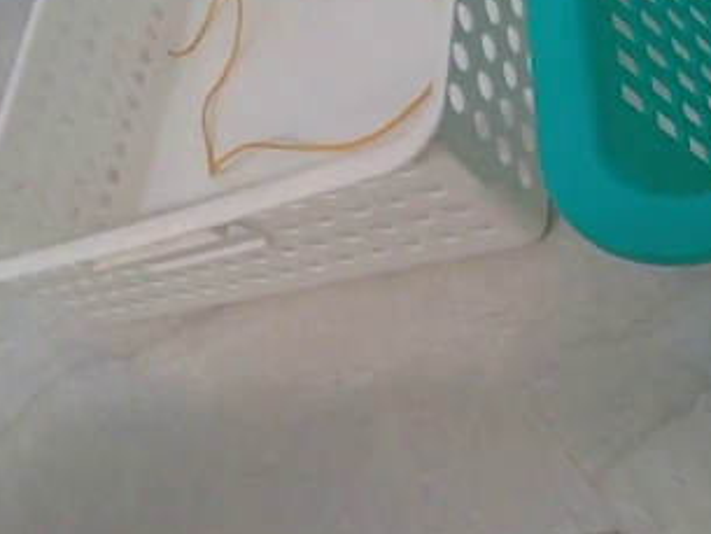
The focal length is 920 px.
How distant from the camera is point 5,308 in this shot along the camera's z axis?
0.529 meters

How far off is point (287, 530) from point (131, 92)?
25.9 cm

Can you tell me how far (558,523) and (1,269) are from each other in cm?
23.9

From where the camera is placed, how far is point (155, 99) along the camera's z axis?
49.7 centimetres

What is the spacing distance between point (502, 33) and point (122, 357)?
24.5 cm

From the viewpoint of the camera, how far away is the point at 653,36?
0.743 feet

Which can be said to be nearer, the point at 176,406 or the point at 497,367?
the point at 497,367

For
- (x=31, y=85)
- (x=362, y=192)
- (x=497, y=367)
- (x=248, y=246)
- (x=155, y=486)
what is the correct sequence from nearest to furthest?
(x=362, y=192) < (x=497, y=367) < (x=248, y=246) < (x=155, y=486) < (x=31, y=85)

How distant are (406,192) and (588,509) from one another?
10.9 centimetres

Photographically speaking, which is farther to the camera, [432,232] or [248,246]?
[248,246]

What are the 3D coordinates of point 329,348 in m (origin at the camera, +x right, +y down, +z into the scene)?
(-0.010, 0.032, 0.357)

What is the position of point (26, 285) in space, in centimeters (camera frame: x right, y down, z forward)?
(-13.5, 0.8, 38.4)

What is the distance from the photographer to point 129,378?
1.413ft

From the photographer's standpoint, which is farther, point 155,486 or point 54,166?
point 54,166

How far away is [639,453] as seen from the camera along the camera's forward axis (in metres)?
0.261

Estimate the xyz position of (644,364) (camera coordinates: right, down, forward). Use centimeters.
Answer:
(8.8, 3.0, 27.2)

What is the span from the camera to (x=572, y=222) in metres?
0.181

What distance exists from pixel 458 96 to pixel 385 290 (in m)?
0.107

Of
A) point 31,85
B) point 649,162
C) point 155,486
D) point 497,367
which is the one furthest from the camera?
point 31,85

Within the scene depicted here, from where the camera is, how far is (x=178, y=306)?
0.413 metres

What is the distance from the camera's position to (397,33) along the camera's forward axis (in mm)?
406

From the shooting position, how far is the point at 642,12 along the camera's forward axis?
228mm

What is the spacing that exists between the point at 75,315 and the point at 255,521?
0.187 meters
